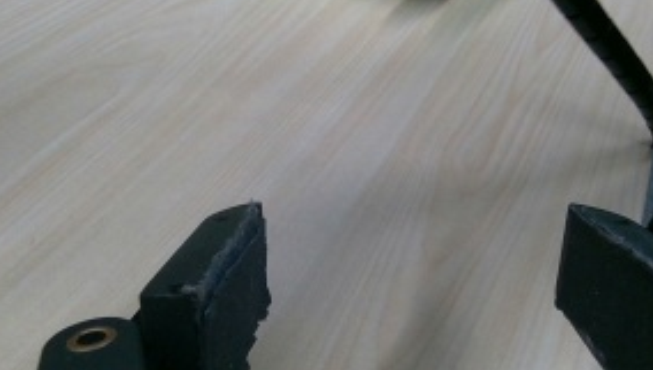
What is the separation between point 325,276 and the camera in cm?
17.6

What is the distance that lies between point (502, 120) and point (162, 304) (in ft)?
0.647

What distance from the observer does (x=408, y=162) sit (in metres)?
0.212

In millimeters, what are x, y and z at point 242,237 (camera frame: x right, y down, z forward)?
(-14, 9, 87)

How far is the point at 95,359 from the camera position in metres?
0.064

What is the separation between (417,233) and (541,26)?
170 millimetres

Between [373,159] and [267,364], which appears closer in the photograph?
[267,364]

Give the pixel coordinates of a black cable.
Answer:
(621, 49)

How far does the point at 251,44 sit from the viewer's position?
265 mm

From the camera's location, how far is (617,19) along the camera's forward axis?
0.290m

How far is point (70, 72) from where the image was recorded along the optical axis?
0.248 metres

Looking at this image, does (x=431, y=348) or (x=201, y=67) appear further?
(x=201, y=67)

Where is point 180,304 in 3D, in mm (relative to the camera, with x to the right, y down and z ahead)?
(-20, 16, 69)

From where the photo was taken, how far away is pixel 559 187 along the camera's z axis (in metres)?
0.203

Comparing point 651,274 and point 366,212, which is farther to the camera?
point 366,212

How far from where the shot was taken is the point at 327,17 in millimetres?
282

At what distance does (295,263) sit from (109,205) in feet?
0.248

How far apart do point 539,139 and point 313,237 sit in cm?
11.5
